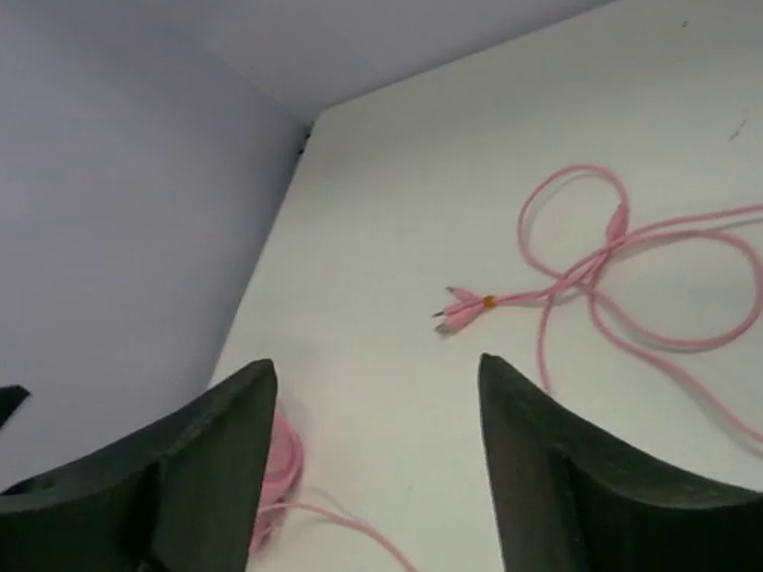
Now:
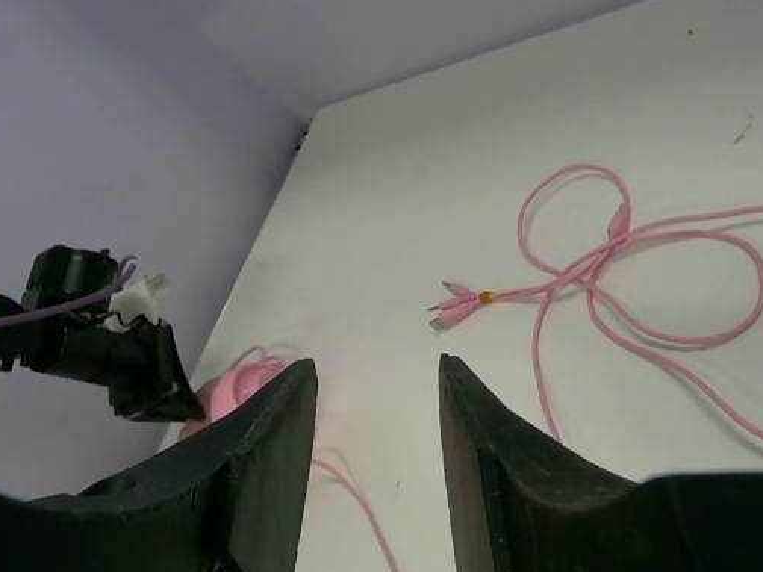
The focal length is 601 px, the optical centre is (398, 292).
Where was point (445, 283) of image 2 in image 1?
[449, 288]
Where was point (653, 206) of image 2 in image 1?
[650, 206]
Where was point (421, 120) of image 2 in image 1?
[420, 121]
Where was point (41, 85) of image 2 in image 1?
[44, 109]
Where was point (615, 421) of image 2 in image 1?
[618, 426]
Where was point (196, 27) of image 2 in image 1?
[192, 39]
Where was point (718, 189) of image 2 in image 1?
[714, 188]
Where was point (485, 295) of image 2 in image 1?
[488, 300]
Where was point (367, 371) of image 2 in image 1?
[376, 378]
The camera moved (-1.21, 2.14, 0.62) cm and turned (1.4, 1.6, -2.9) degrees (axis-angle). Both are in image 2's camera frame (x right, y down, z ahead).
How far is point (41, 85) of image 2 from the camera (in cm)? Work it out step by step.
Match in image 1: (44, 109)
Lens distortion: small
Without the rotation = (44, 109) rotated by (-1.4, -1.6, 2.9) degrees = (33, 104)
Shift in y = 104 − 85 = 19 px
Pixels from centre = 104 − 292 = -188 px
Depth = (focal length × move down − pixels from centre × move ahead) ÷ shift = (601 × 2.14 − (-188) × 0.62) ÷ 19 = (1286.14 − (-116.56)) ÷ 19 = 1402.7 ÷ 19 = 73.8 cm
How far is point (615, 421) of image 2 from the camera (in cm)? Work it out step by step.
Match in image 1: (618, 426)
Lens distortion: small
Without the rotation = (618, 426) rotated by (-1.4, -1.6, 2.9) degrees = (593, 451)
Shift in y = 451 − 421 = 30 px
Pixels from centre = 451 − 292 = 159 px
Depth = (focal length × move down − pixels from centre × move ahead) ÷ shift = (601 × 2.14 − 159 × 0.62) ÷ 30 = (1286.14 − 98.58) ÷ 30 = 1187.56 ÷ 30 = 39.6 cm
